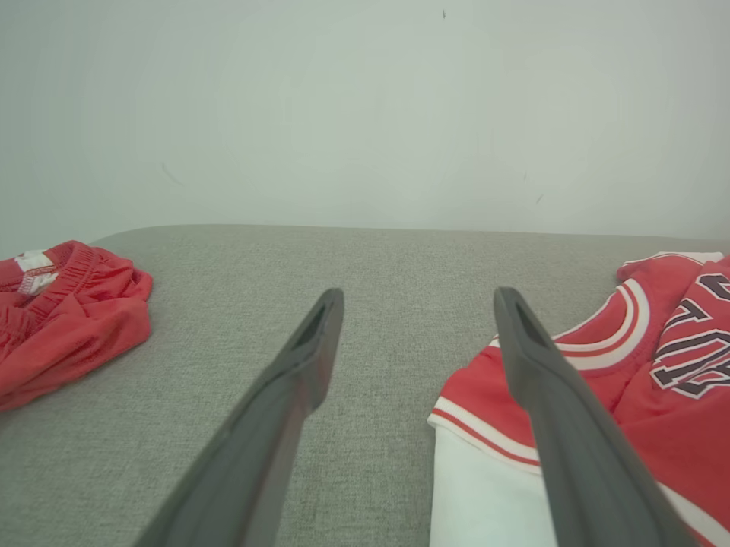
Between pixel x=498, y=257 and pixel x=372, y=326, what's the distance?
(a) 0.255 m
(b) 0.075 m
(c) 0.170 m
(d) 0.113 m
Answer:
c
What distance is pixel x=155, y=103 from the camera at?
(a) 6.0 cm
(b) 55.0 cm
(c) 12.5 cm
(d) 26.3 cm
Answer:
b
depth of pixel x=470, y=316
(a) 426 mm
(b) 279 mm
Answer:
b
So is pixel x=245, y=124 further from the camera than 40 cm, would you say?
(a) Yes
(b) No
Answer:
a
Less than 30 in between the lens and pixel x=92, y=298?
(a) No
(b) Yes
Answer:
b
